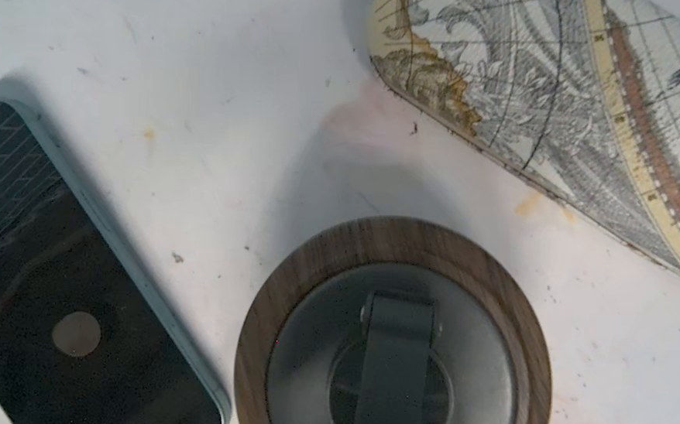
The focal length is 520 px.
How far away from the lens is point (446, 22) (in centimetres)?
15.6

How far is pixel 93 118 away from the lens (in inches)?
8.25

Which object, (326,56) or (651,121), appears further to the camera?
(326,56)

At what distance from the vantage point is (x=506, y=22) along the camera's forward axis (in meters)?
0.151

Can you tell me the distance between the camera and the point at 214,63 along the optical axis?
20.2 centimetres

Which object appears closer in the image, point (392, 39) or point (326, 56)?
point (392, 39)

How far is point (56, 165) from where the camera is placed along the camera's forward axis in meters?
0.201

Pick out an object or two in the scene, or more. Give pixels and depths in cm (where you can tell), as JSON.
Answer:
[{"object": "round stand", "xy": [513, 339]}, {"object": "flat phone", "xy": [55, 331], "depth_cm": 20.8}]

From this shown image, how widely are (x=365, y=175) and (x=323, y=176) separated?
16 millimetres

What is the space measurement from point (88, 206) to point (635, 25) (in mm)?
196

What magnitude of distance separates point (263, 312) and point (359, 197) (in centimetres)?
6.4

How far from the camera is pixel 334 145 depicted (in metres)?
0.197

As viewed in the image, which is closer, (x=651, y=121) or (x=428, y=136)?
(x=651, y=121)

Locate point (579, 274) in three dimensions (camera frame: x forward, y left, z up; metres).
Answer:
(0.188, -0.087, -0.021)

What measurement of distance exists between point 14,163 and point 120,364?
0.082m

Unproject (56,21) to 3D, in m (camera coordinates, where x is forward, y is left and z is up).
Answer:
(0.209, 0.112, 0.071)

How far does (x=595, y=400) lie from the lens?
7.49 inches

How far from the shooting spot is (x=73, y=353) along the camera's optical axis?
0.208m
